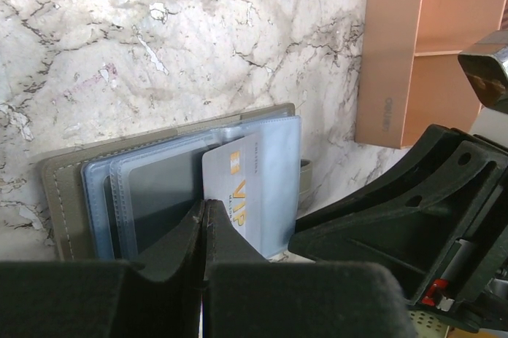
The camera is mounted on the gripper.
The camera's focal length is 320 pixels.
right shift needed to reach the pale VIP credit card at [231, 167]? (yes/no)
Yes.
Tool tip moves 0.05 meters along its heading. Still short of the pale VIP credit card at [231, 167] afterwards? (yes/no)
No.
